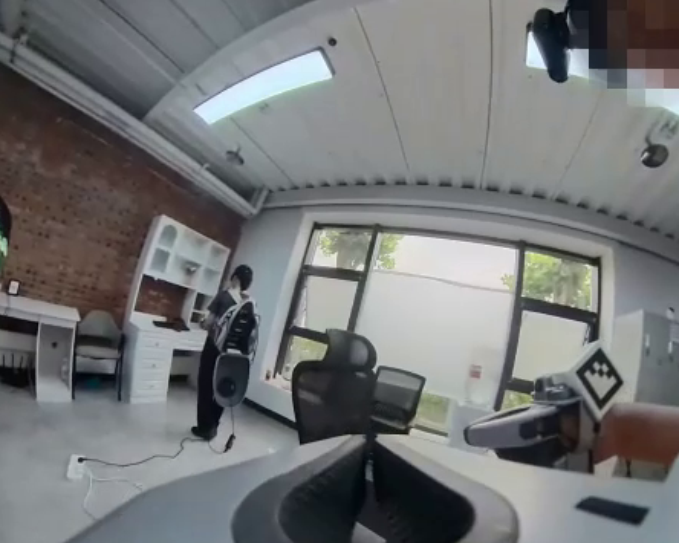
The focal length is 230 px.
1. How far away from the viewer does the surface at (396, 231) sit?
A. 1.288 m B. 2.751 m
B. 2.751 m
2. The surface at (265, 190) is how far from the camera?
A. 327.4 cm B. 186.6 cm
A. 327.4 cm
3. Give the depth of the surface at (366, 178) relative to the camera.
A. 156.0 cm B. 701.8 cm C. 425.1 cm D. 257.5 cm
D. 257.5 cm
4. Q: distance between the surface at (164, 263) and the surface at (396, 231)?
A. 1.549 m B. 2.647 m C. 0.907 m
B. 2.647 m
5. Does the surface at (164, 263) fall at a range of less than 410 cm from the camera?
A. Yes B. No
A. Yes
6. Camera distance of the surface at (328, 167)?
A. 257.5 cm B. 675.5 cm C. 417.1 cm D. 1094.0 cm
A. 257.5 cm
